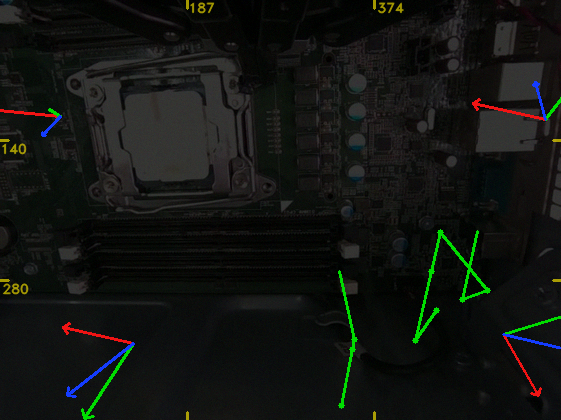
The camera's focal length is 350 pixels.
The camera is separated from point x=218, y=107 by 6.6 inches.
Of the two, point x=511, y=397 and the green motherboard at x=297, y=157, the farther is the green motherboard at x=297, y=157.
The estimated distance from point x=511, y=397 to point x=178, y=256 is 6.3 inches.
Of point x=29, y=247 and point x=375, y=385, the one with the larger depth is point x=29, y=247.
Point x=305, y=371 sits 5.8 inches from the camera.
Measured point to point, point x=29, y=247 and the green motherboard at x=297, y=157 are 6.7 inches apart.
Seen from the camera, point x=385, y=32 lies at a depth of 6.2 inches.
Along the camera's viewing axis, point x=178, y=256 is 7.7 inches out.
